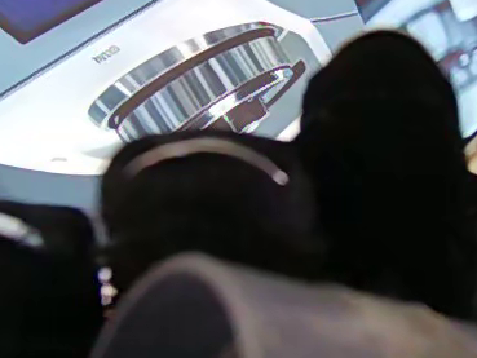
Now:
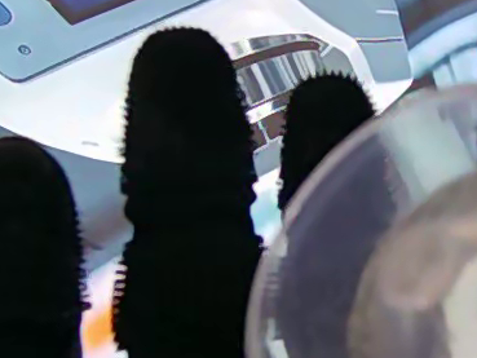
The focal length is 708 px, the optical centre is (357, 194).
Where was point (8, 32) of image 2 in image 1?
out of view
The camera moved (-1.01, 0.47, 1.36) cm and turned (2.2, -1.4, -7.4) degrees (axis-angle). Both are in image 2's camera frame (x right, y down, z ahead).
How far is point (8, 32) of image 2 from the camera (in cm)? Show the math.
Same point in image 1: out of view, so can't triangulate
Depth by eye ≈ 61.2 cm
